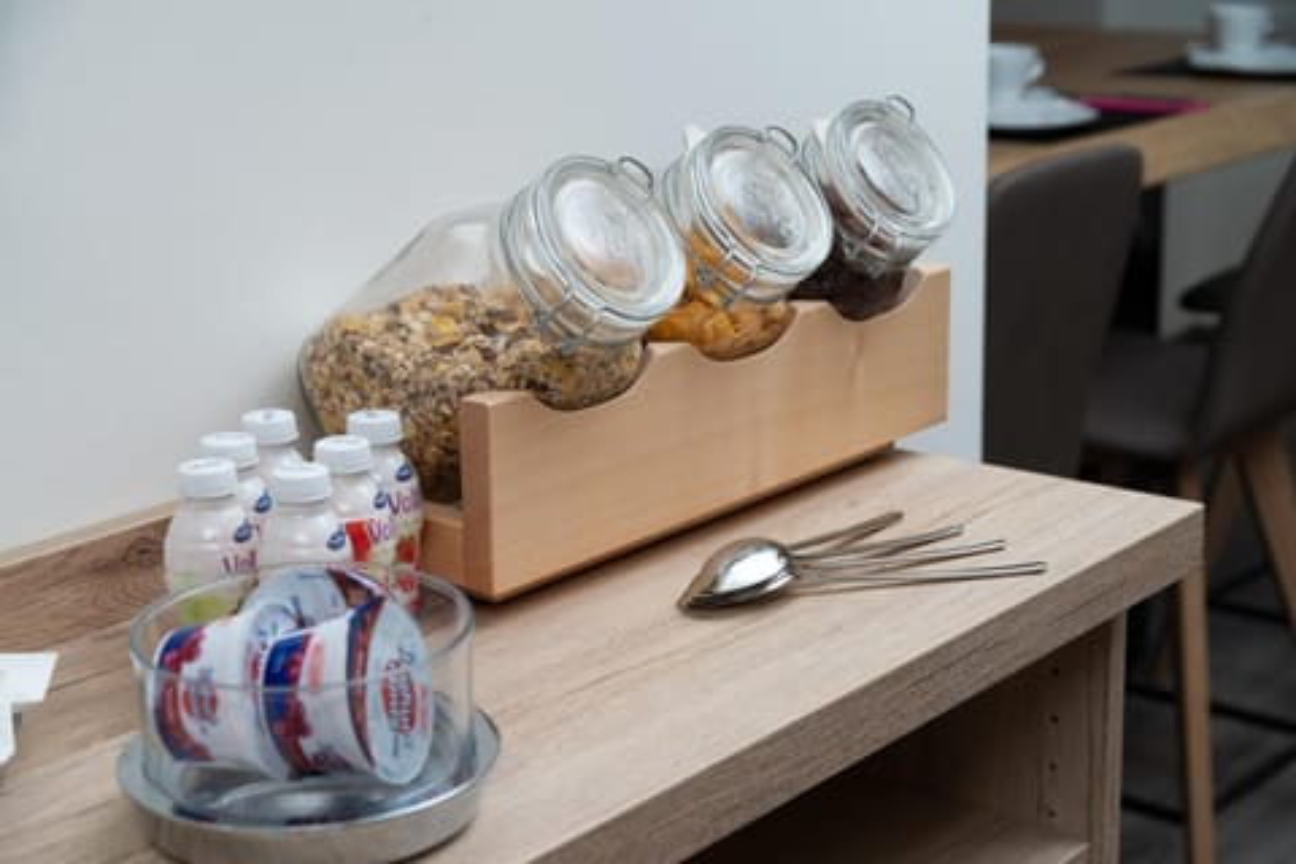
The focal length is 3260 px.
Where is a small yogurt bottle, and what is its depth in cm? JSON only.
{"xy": [395, 490], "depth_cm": 166.7}
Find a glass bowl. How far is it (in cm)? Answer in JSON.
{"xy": [303, 697], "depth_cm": 139.6}
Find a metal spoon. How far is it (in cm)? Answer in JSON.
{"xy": [832, 565], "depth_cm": 173.6}
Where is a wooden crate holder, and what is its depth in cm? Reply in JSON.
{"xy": [684, 444], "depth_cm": 178.5}
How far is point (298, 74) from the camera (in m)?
1.762
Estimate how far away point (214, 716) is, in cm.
141.1
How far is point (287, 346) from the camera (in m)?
1.796
